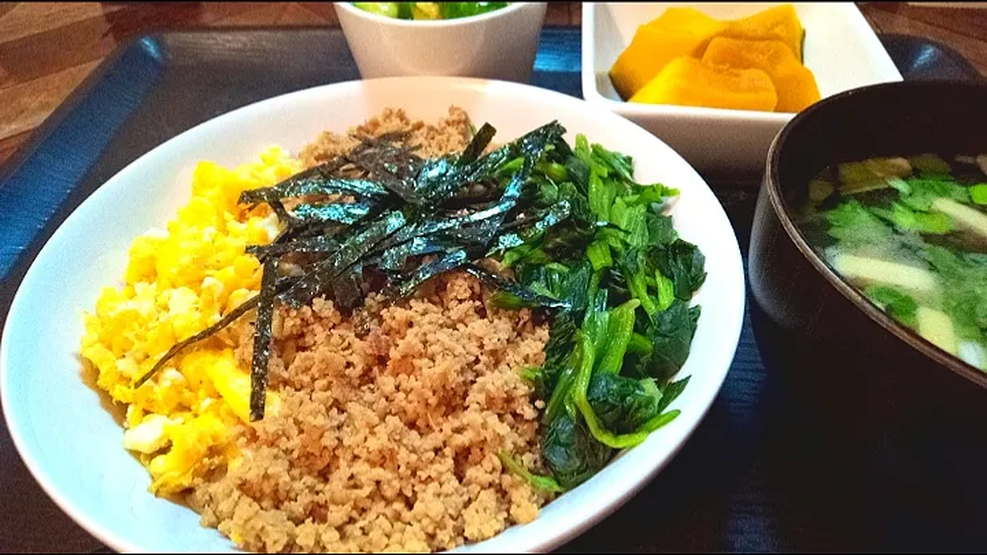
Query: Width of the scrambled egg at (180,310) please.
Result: Maybe 5.4 centimeters.
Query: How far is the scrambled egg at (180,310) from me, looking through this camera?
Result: 30.9 centimeters from the camera.
